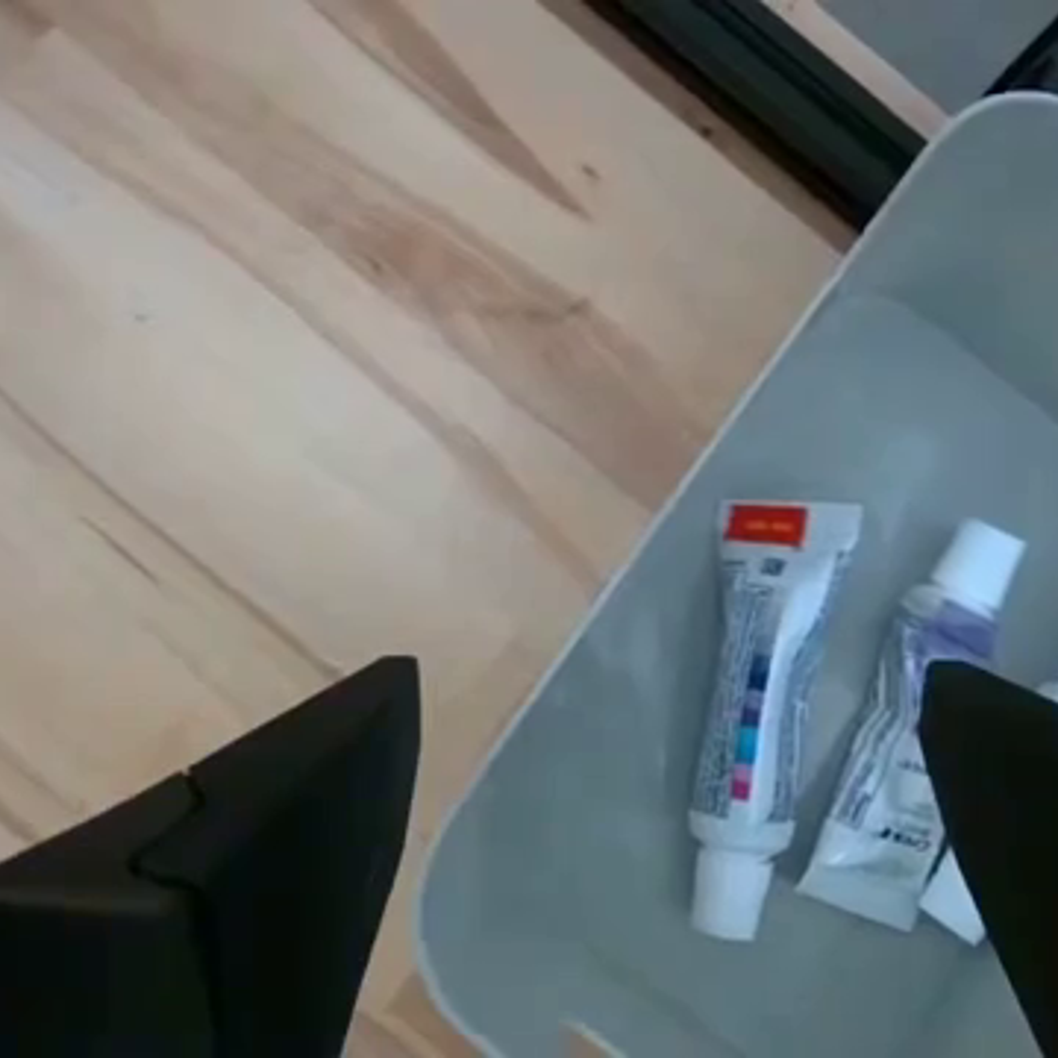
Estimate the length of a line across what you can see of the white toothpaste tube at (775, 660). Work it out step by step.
Real size ≈ 10.0 cm
Opposite edges: (746, 938), (792, 502)
Size in the image = √((792 − 746)² + (938 − 502)²) = 438 px
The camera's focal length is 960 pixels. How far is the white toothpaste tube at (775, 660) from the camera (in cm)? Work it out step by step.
Distance = focal length × real size ÷ size in the image = 960 × 10.0 ÷ 438 = 21.9 cm
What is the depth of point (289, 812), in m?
0.070
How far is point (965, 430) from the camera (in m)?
0.250
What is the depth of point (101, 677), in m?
0.220
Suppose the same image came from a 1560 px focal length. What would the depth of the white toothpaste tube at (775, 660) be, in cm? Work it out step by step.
Distance = focal length × real size ÷ size in the image = 1560 × 10.0 ÷ 438 = 35.6 cm
